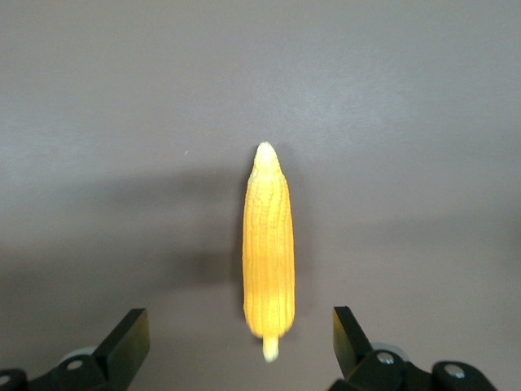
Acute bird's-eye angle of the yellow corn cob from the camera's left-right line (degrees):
89°
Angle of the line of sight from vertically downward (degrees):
9°
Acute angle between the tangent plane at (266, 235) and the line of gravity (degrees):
85°
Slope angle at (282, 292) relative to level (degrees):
29°
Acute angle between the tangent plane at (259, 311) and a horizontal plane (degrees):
17°
